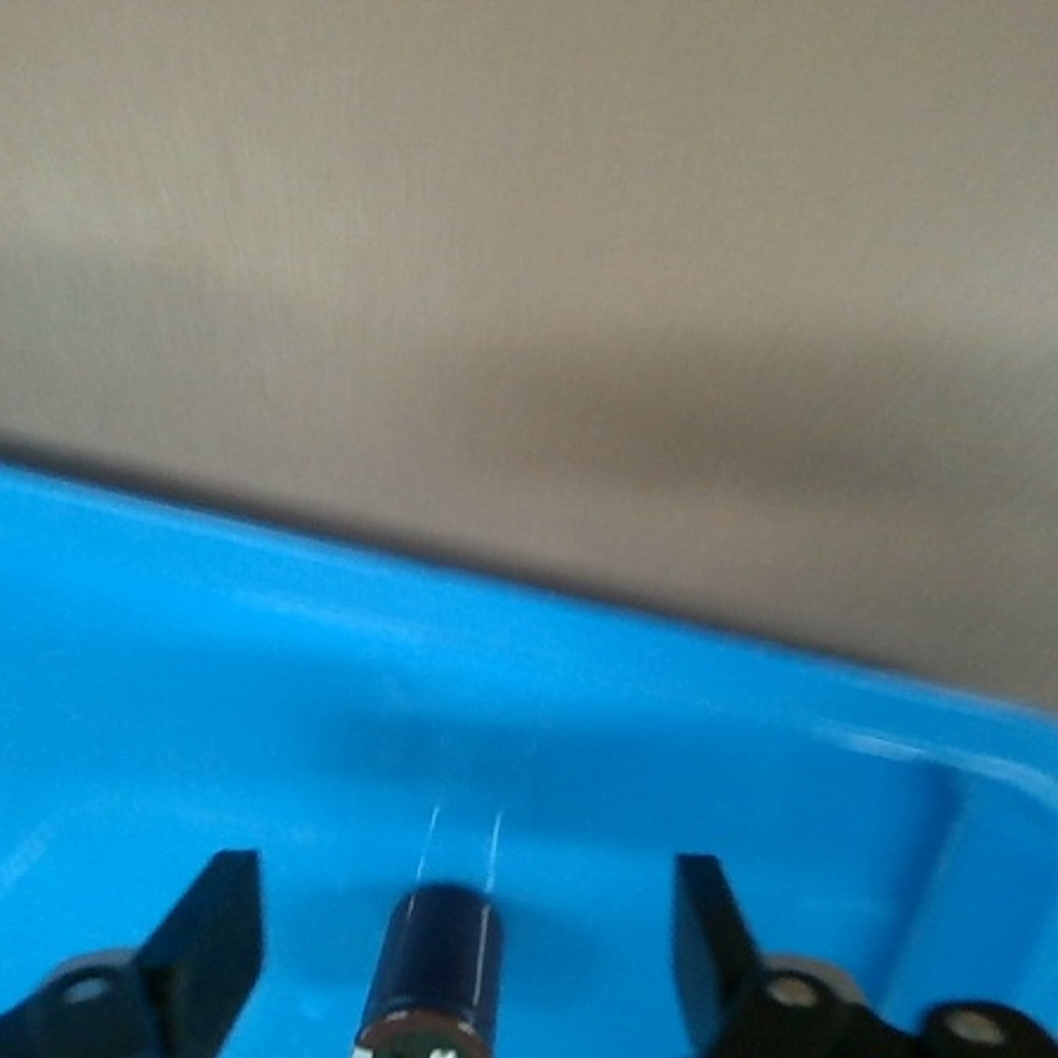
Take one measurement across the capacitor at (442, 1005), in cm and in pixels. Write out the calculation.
Real span ≈ 2.8 cm
Opposite edges: (366, 1000), (495, 1009)
Apparent span = √((495 - 366)² + (1009 - 1000)²) = 129 px
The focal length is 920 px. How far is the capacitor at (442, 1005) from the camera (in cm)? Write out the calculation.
Distance = focal length · real span / apparent span = 920 · 2.8 / 129 = 20.0 cm
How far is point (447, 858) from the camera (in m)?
0.232
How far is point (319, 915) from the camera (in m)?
0.237
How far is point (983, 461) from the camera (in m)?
0.205
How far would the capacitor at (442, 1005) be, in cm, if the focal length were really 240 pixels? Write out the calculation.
Distance = focal length · real span / apparent span = 240 · 2.8 / 129 = 5.2 cm
